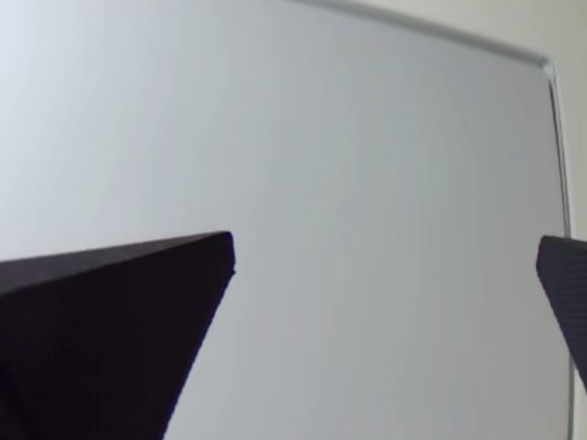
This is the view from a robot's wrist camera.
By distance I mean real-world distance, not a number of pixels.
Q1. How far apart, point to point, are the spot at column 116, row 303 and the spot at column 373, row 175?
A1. My estimate is 66.3 cm.

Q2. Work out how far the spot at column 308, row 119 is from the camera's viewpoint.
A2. Roughly 72.6 cm.

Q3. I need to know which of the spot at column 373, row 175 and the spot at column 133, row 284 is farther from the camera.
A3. Looks like the spot at column 373, row 175.

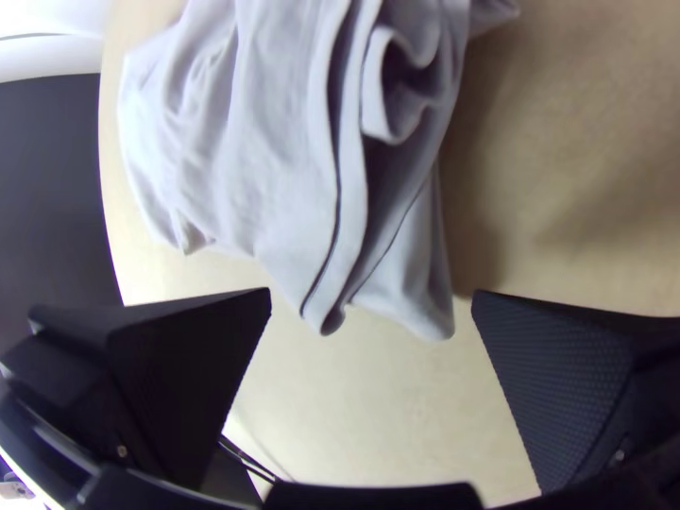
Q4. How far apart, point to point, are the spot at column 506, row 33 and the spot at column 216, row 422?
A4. My estimate is 16.7 cm.

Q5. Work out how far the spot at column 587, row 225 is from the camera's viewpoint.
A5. Roughly 10.0 cm.

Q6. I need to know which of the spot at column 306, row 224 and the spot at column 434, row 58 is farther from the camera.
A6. Looks like the spot at column 306, row 224.

